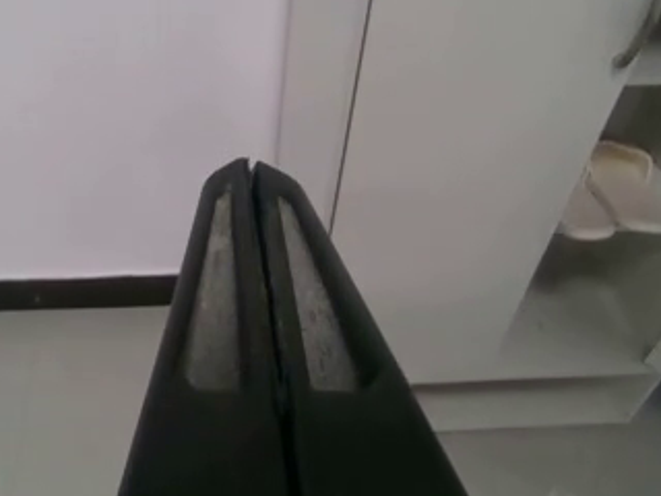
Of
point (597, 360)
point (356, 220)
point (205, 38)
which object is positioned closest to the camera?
point (356, 220)

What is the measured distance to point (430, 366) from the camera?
3.492ft

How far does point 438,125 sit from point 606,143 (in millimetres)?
460

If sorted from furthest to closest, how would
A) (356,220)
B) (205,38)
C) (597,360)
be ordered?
(597,360)
(205,38)
(356,220)

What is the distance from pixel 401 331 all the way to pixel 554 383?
17.03 inches

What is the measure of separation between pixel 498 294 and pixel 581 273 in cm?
38.8

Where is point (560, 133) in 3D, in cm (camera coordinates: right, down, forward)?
(24.1, -12.4, 78.1)

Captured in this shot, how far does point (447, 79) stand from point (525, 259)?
32.3cm

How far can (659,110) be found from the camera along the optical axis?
1137 mm

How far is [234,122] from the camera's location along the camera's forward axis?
3.415 feet

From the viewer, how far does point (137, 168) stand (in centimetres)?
106.3

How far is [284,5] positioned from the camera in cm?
92.2

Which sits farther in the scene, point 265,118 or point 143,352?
point 143,352

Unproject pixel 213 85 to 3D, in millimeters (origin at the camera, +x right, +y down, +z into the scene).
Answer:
(-173, -241, 985)

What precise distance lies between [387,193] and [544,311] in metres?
0.554

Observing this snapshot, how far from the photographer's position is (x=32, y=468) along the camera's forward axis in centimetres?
103.6

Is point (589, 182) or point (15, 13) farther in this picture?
point (589, 182)

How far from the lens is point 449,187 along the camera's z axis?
2.621 feet

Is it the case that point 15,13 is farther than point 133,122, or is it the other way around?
point 133,122

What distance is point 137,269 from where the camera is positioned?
4.014 feet

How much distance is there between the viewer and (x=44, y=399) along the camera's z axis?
111.4 cm

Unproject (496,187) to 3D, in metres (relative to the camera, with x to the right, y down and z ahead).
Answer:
(0.183, -0.070, 0.817)

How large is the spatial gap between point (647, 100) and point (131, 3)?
817 millimetres
